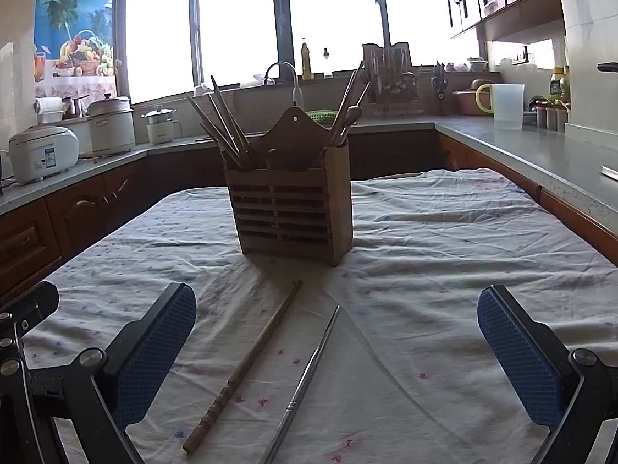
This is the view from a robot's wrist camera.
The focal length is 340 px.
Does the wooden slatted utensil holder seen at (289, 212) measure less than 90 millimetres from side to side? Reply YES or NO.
NO
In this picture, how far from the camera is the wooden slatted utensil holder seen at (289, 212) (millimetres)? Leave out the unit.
374
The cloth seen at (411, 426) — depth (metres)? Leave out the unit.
0.157
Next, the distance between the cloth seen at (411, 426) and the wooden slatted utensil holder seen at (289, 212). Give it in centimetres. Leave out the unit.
26.1
